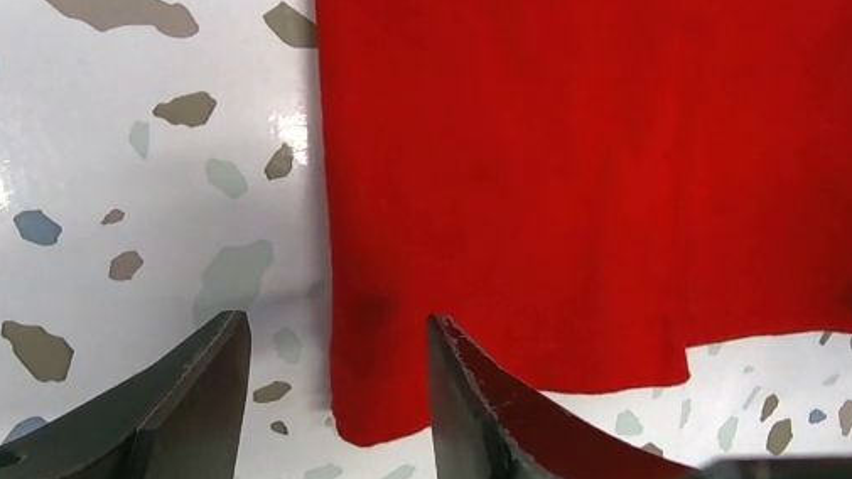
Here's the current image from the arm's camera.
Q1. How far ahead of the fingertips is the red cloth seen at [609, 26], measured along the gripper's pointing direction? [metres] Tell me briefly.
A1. Around 0.071 m to go.

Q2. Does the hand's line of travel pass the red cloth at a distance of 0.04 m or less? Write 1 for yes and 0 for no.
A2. 0

